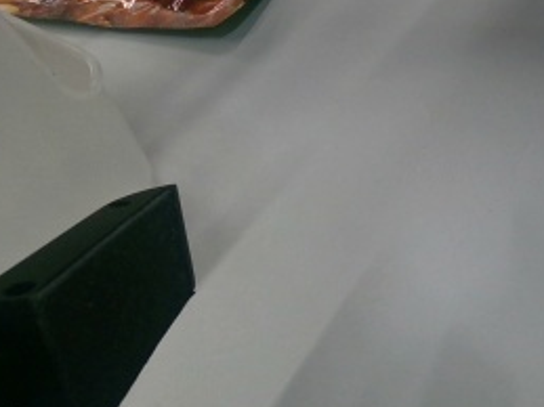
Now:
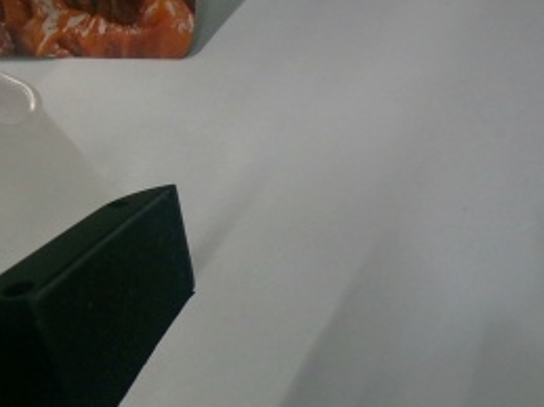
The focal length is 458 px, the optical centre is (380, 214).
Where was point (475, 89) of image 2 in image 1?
[502, 102]
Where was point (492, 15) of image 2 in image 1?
[520, 36]
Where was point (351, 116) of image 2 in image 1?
[382, 116]
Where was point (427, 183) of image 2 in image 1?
[453, 185]
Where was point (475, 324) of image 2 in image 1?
[494, 318]
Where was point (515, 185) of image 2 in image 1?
[536, 194]
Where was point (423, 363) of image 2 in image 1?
[443, 351]
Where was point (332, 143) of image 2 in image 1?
[363, 140]
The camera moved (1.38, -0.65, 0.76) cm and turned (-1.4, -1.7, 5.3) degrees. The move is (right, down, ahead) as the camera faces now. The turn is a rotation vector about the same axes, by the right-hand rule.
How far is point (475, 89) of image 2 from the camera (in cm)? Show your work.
In image 1: (502, 102)
Lens distortion: small
Without the rotation = (502, 102) rotated by (1.4, 1.7, -5.3) degrees = (506, 78)
Shift in x = 506 - 475 = 31 px
Pixels from centre = 506 - 380 = 126 px
Depth = (focal length * move right - pixels from centre * move ahead) / shift = (458 * 1.38 - 126 * 0.76) / 31 = (632.04 - 95.76) / 31 = 536.28 / 31 = 17.3 cm
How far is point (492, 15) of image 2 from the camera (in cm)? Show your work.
In image 1: (520, 36)
Lens distortion: small
Without the rotation = (520, 36) rotated by (1.4, 1.7, -5.3) degrees = (519, 8)
Shift in x = 519 - 492 = 27 px
Pixels from centre = 519 - 380 = 139 px
Depth = (focal length * move right - pixels from centre * move ahead) / shift = (458 * 1.38 - 139 * 0.76) / 27 = (632.04 - 105.64) / 27 = 526.4 / 27 = 19.5 cm
